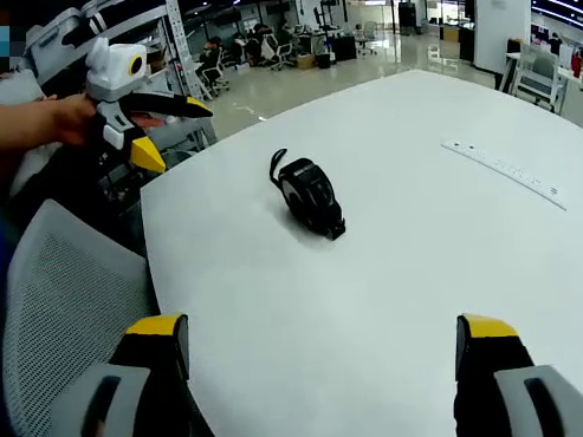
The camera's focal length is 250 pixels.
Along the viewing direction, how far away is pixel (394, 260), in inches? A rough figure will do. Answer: Depth: 11 in.
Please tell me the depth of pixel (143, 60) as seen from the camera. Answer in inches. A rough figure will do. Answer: Estimated at 9 in.
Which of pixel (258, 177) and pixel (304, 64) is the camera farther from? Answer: Pixel (304, 64) lies farther out.
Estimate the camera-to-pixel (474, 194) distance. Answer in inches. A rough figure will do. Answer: It's about 13 in away.
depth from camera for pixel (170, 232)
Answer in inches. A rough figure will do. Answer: 16 in from the camera.
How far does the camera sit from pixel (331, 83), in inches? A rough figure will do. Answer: I'd estimate 125 in.
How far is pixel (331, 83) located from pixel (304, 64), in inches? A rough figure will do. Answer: 54 in
